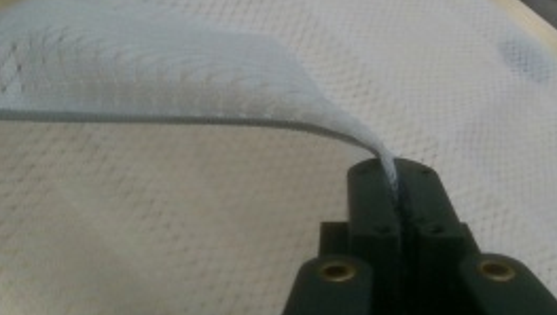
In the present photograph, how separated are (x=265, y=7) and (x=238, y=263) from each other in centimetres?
16.8

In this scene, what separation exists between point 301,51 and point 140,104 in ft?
0.46

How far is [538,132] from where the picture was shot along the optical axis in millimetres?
293

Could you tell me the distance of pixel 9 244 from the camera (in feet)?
0.63

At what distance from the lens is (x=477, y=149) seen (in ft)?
0.90

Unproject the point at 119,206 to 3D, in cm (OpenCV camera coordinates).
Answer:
(-6.7, 2.1, 20.9)

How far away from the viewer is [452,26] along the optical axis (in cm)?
33.0

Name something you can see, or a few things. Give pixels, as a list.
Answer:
- mesh hem [214, 123]

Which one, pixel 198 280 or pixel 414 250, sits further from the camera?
pixel 198 280

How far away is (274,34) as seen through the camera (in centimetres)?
28.6

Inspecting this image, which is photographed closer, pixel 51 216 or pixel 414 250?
pixel 414 250

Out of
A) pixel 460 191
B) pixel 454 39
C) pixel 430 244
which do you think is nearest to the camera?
pixel 430 244

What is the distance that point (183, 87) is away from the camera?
6.53 inches

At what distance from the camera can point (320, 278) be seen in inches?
2.71

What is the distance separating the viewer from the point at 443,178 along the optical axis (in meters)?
0.26

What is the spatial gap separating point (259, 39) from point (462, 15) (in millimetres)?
169

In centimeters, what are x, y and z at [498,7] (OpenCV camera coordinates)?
(18.0, -12.4, 35.6)
